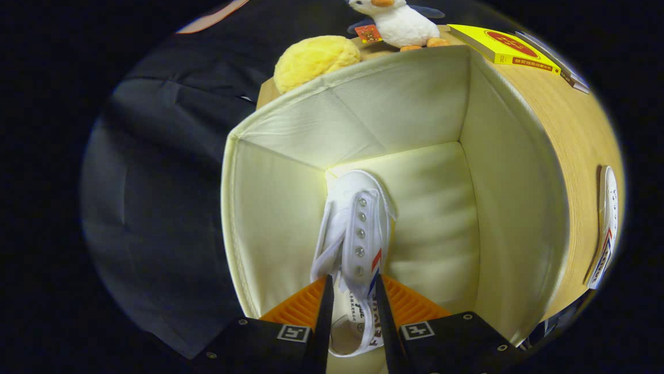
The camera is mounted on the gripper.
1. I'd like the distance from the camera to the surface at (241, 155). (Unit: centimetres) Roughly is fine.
15cm.
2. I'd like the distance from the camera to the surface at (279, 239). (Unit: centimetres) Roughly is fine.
16cm.
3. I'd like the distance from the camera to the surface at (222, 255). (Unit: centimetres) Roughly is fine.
57cm.
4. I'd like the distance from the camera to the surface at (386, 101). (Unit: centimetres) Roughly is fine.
12cm.
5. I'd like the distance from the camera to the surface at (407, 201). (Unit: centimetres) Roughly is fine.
21cm.
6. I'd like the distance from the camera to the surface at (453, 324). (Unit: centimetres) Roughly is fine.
5cm.
